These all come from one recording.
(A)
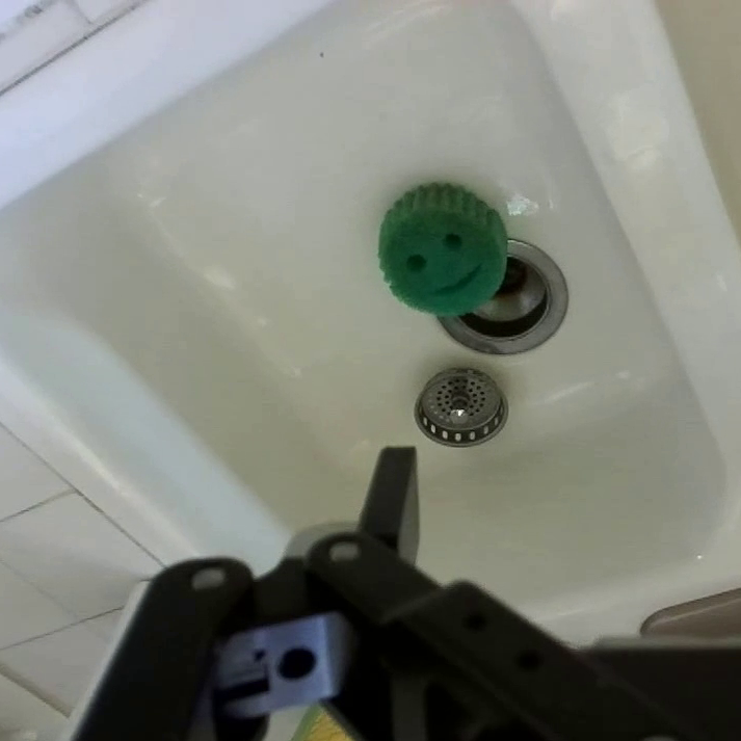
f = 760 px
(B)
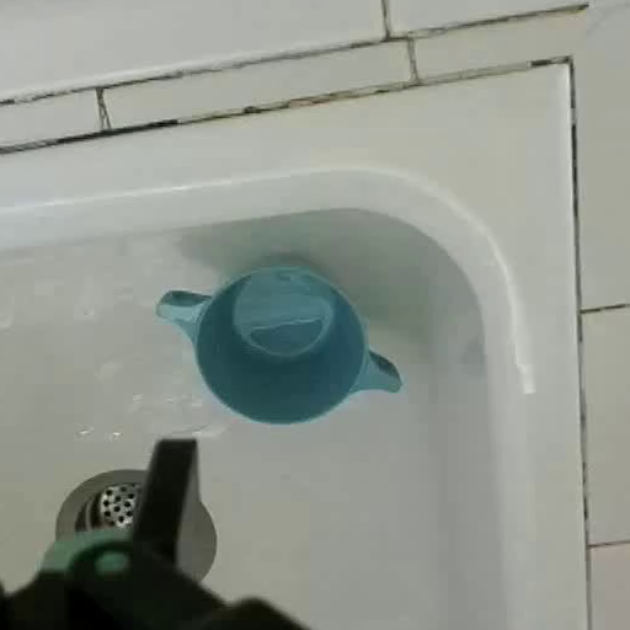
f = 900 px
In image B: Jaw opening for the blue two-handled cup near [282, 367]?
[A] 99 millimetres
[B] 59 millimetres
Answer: [A] 99 millimetres
